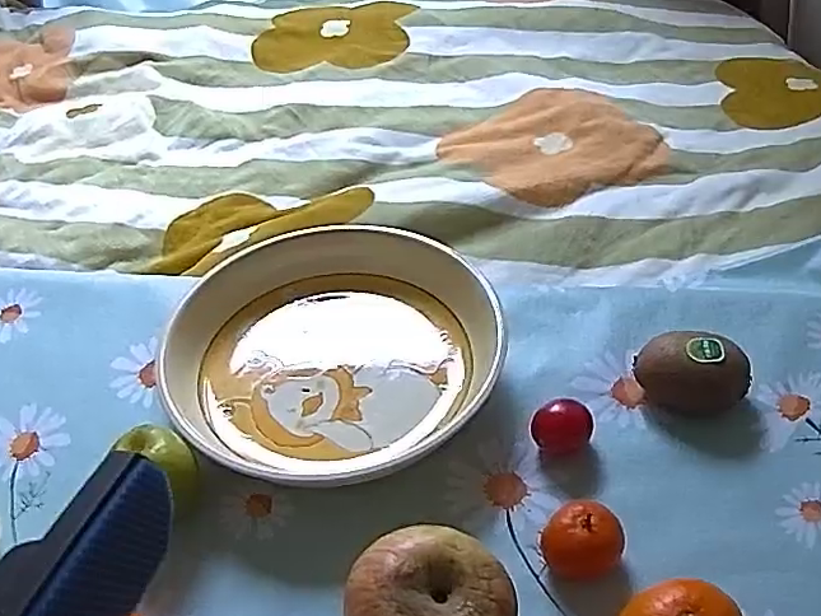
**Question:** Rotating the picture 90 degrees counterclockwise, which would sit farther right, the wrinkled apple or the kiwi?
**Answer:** the wrinkled apple

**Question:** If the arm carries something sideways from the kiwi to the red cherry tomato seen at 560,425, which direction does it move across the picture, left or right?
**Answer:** left

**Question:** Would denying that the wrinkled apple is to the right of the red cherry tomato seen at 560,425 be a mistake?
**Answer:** no

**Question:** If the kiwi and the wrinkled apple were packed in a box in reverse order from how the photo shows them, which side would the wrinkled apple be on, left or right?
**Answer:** right

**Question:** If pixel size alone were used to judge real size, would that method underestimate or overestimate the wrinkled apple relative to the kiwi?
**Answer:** overestimate

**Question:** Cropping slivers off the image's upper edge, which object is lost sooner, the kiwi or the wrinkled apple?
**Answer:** the kiwi

